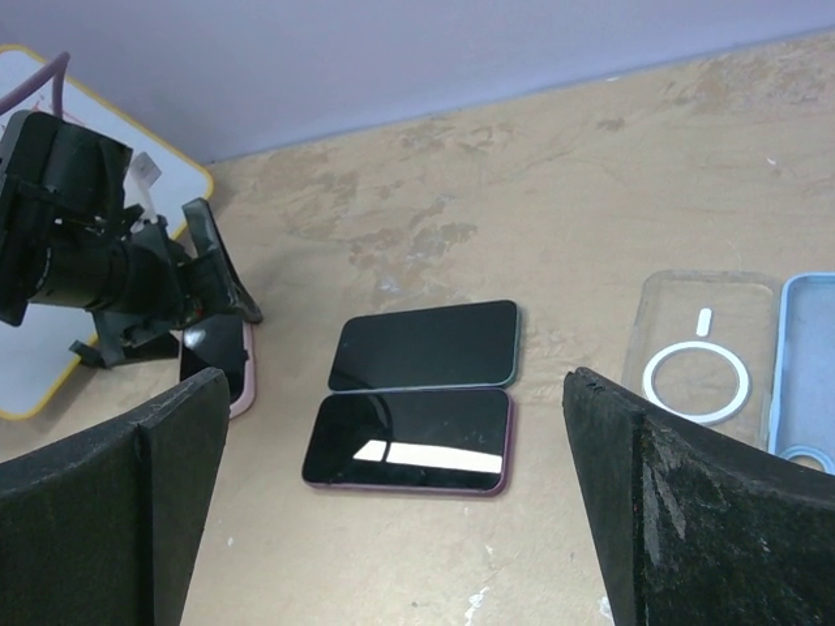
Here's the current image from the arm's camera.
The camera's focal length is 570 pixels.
How far would the fingers have to move in a straight line to touch the phone at (x=397, y=440)?
[1] 0.115m
[2] 0.494m
[3] 0.239m
Answer:
[3]
